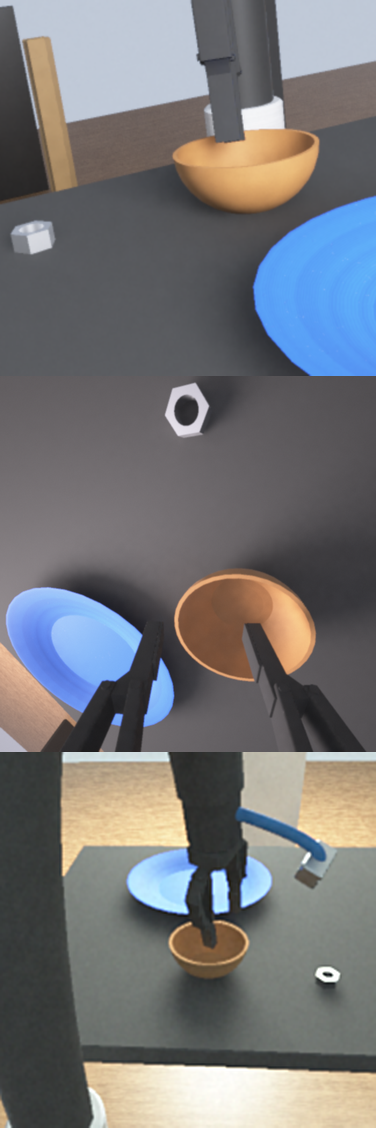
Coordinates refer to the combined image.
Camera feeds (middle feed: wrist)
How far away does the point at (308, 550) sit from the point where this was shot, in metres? 0.163 metres
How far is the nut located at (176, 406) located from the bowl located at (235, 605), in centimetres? 16.5 centimetres
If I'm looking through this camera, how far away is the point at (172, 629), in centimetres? 24.0 centimetres
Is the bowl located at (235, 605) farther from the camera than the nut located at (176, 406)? yep
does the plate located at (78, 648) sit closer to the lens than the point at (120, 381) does nope
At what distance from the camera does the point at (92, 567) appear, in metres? 0.232 metres
